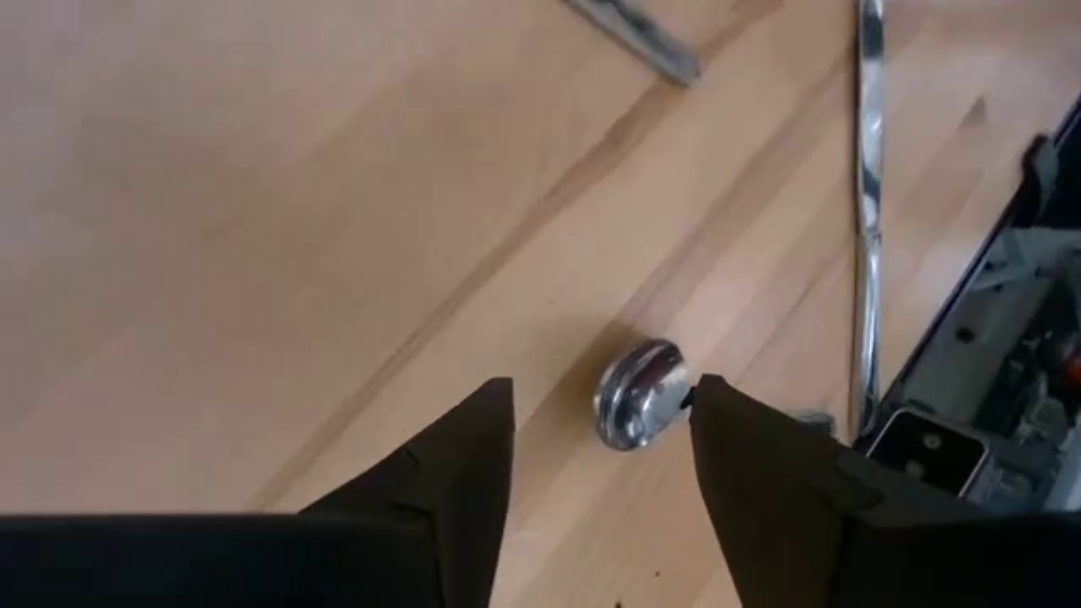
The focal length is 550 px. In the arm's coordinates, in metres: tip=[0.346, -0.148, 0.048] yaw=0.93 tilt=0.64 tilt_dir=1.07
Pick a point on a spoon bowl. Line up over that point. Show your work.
Spoon bowl: at (642, 394)
Spot straight below the gripper: (471, 340)
Offset right in the image ≈ 0.051 m
Offset up in the image ≈ -0.023 m
Image right, in the arm's axes = (cos(yaw), sin(yaw)) = (cos(0.93), sin(0.93)) = (0.598, 0.802)
Image up, in the arm's axes = (-sin(yaw), cos(yaw)) = (-0.802, 0.598)
Move = offset right * image right + offset up * image up = 0.051 * (0.598, 0.802) + (-0.023) * (-0.802, 0.598) = (0.049, 0.027) m
New position = tip + move = (0.346, -0.148) + (0.049, 0.027) = (0.395, -0.121) m
Length of the move = sqrt(0.049^2 + 0.027^2) = 0.056 m
Lined up before the move (within 0.02 m)? 0.056 >= 0.02, so no
